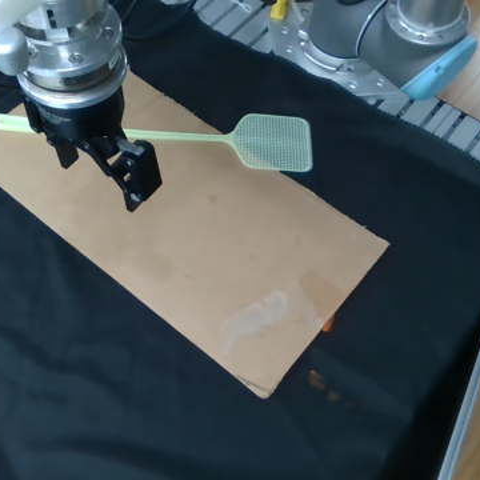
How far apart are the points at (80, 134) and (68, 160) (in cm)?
13.4
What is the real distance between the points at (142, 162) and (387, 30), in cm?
49.2
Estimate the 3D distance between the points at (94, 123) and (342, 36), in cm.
55.7
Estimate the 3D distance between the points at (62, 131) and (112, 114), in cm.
4.6
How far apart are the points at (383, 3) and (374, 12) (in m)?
0.018
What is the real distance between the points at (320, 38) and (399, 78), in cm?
15.8
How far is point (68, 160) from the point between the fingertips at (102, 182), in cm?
4.3
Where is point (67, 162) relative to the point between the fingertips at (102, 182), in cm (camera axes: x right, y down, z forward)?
-3.8, -2.2, 0.4
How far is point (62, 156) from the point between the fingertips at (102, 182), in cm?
4.8
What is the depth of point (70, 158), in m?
0.654
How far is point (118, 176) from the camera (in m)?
0.580
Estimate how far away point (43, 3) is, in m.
0.421
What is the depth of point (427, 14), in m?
0.793
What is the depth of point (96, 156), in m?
0.567
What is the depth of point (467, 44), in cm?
84.2
